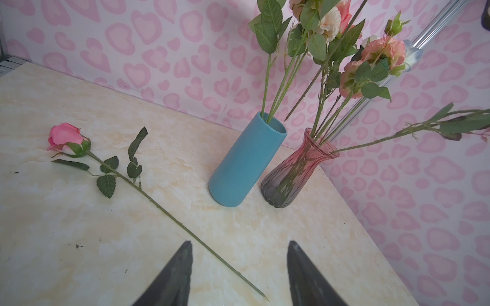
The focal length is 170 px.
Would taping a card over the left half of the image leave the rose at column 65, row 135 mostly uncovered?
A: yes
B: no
B

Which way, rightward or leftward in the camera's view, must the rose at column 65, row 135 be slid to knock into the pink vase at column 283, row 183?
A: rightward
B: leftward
A

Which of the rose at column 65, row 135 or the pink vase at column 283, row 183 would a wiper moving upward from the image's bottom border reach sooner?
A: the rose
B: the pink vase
B

